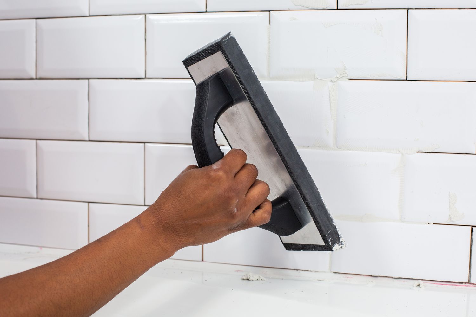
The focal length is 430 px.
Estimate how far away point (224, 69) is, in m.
0.403
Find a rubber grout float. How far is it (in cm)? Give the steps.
Location: (259, 143)
Edge pixels: (198, 50), (322, 249)
Size in pixels = sqrt((322 - 198)**2 + (249 - 50)**2) = 234 px
Actual size ~ 23.2 cm
Distance from the camera = focal length * actual size / size in pixels = 430 * 23.2 / 234 = 42.6 cm
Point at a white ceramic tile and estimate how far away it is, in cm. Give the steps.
Location: (404, 251)
Edge pixels: (334, 252), (469, 254)
Size in pixels = sqrt((469 - 334)**2 + (254 - 252)**2) = 135 px
Actual size ~ 16.2 cm
Distance from the camera = focal length * actual size / size in pixels = 430 * 16.2 / 135 = 51.6 cm
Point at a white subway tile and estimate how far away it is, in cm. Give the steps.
Location: (338, 44)
Edge pixels: (271, 45), (405, 42)
Size in pixels = sqrt((405 - 271)**2 + (45 - 42)**2) = 134 px
Actual size ~ 16.1 cm
Distance from the camera = focal length * actual size / size in pixels = 430 * 16.1 / 134 = 51.7 cm
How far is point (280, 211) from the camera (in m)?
0.448
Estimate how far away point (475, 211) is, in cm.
50.1
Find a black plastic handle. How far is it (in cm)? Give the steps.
Location: (210, 151)
Edge pixels: (197, 84), (283, 235)
Size in pixels = sqrt((283 - 197)**2 + (235 - 84)**2) = 174 px
Actual size ~ 16.4 cm
Distance from the camera = focal length * actual size / size in pixels = 430 * 16.4 / 174 = 40.5 cm
